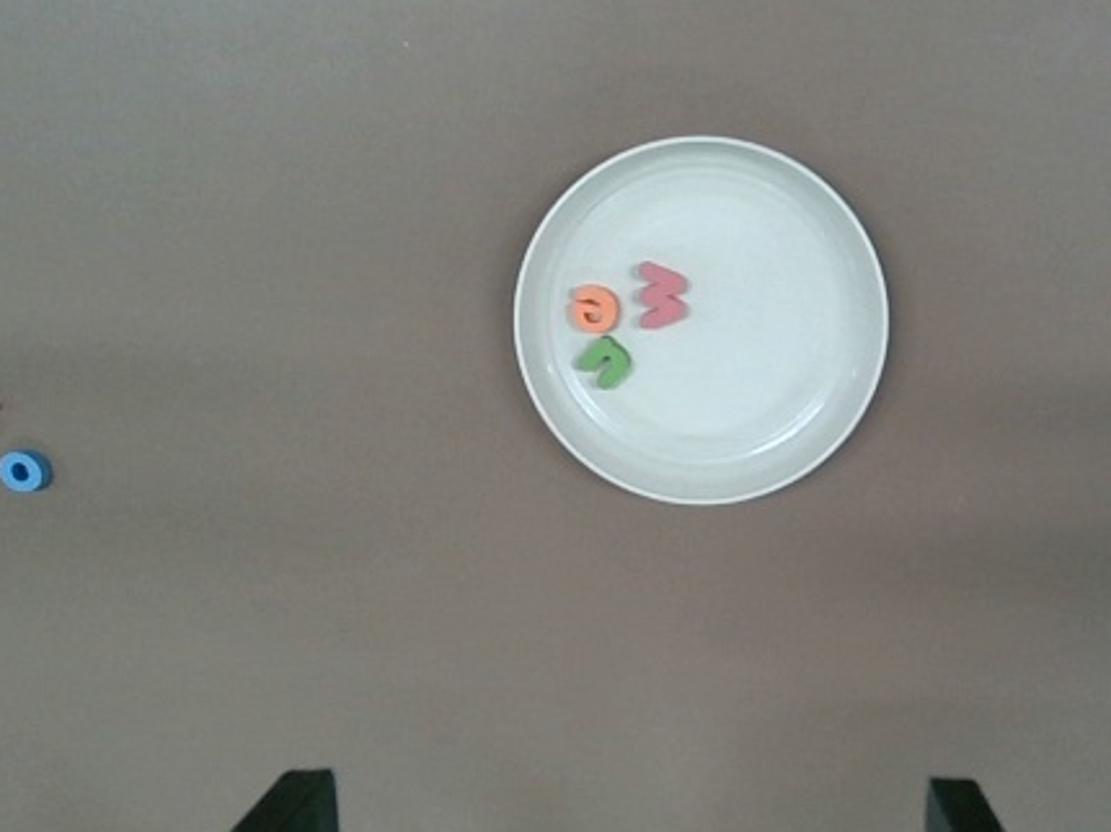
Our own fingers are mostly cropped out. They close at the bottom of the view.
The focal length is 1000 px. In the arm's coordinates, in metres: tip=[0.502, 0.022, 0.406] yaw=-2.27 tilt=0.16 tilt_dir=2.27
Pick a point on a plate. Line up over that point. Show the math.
Plate: pixel (704, 308)
Going straight down, the gripper lands at: (699, 345)
Error right in the picture ≈ 0.002 m
Error up in the picture ≈ 0.020 m
Picture right, in the arm's axes = (cos(yaw), sin(yaw)) = (cos(-2.27), sin(-2.27)) = (-0.644, -0.765)
Picture up, in the arm's axes = (-sin(yaw), cos(yaw)) = (0.765, -0.644)
Move = error right × picture right + error up × picture up = 0.002 × (-0.644, -0.765) + 0.020 × (0.765, -0.644) = (0.014, -0.014) m
Target = tip + move = (0.502, 0.022) + (0.014, -0.014) = (0.516, 0.008) m
Length of the move = √(0.014² + (-0.014)²) = 0.01980 m
Lined up to begin with (within 0.02 m)? 0.01980 < 0.02, so yes
